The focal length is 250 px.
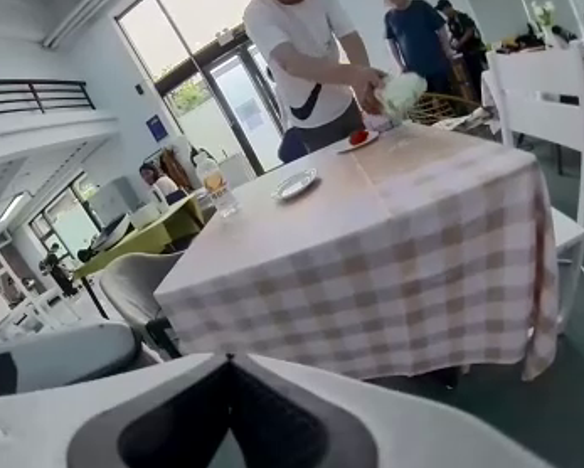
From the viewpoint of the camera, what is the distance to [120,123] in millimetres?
3777

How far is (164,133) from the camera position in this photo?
12.969 ft

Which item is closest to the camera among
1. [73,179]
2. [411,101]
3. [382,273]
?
[382,273]

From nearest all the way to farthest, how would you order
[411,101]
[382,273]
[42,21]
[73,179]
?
1. [382,273]
2. [411,101]
3. [42,21]
4. [73,179]

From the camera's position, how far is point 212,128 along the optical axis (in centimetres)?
425.7

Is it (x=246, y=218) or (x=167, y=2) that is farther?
(x=167, y=2)

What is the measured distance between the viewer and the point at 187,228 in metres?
1.966

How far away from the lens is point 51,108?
2.634 m

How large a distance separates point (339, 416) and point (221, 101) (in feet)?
15.985

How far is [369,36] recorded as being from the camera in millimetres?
3524

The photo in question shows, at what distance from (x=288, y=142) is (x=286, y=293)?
1759mm

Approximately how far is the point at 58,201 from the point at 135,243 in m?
5.065

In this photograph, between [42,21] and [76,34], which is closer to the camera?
[42,21]

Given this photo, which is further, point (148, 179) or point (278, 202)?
point (148, 179)

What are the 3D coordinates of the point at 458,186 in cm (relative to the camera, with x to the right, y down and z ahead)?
(23.4, -6.4, 33.5)

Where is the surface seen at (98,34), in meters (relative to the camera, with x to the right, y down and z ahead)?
(-3.390, -3.786, 3.057)

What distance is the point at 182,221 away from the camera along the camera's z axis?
193.7 cm

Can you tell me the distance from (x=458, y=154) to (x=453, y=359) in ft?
1.205

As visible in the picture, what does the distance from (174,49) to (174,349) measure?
16.288 ft

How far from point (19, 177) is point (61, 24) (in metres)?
2.907

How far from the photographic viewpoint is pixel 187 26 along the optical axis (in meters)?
3.459

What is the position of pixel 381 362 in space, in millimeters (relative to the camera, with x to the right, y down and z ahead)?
(174, 240, 458)

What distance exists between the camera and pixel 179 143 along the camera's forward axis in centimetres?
387.1
